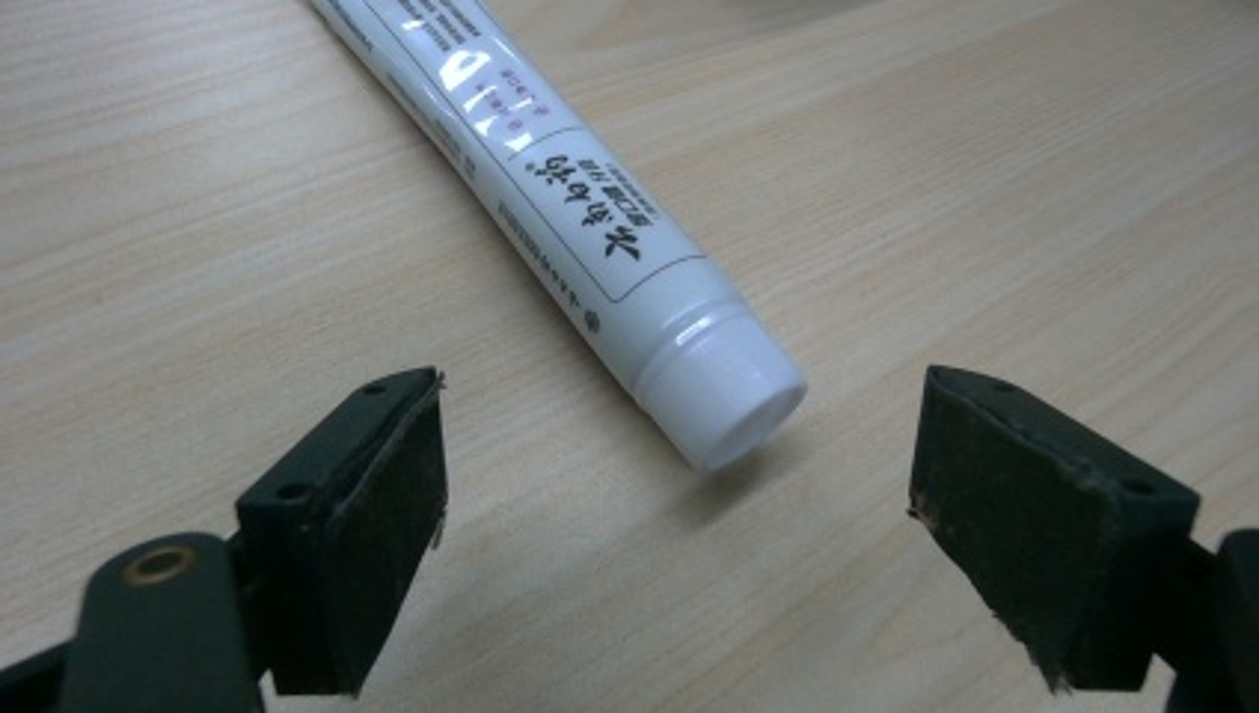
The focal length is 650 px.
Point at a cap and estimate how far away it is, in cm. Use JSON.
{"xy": [723, 393], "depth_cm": 11.5}
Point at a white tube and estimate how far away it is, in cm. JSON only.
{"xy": [654, 304], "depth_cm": 12.1}
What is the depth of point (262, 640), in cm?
6.4
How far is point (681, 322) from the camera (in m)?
0.119
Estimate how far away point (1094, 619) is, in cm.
6.4
